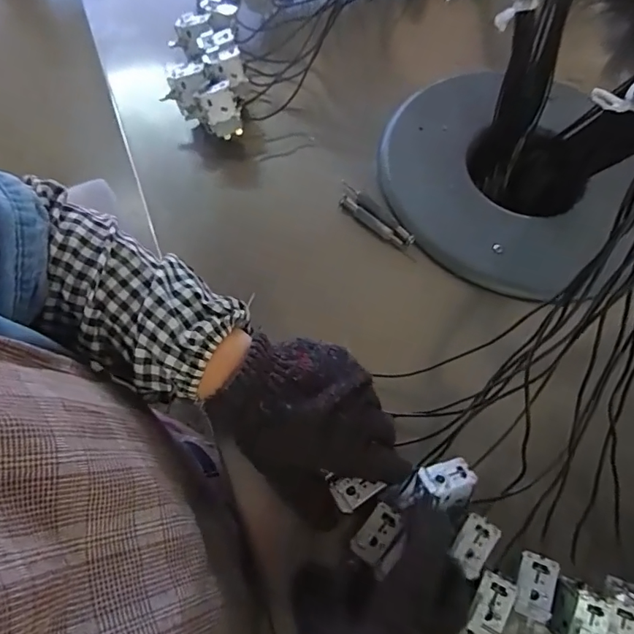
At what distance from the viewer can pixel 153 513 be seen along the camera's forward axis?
24.1 cm

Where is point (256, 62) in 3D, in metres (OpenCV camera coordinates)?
(-0.073, -0.299, 0.580)

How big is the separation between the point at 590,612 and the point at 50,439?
1.126ft

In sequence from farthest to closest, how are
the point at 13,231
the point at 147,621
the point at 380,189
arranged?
the point at 380,189 > the point at 13,231 > the point at 147,621

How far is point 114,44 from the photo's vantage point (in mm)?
689

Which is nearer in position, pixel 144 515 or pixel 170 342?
pixel 144 515

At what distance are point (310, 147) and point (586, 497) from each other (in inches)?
17.58

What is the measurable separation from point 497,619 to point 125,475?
25.2 cm

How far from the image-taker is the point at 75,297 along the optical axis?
30.6 cm

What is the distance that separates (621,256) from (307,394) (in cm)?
22.3

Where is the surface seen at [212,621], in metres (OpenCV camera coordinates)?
(-0.055, 0.160, 0.243)

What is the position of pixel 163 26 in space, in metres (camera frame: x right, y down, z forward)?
(-0.214, -0.403, 0.681)

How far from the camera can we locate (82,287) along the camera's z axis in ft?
1.011

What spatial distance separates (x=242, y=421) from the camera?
0.979ft

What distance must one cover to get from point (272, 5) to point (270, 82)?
119 mm

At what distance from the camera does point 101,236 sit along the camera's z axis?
32.2 cm

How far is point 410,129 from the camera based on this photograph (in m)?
0.558

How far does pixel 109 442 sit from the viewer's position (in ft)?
0.789

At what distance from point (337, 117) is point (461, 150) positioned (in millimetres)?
155

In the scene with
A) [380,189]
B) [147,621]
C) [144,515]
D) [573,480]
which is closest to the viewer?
[147,621]

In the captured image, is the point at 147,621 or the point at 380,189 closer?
the point at 147,621

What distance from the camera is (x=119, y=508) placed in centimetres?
22.8
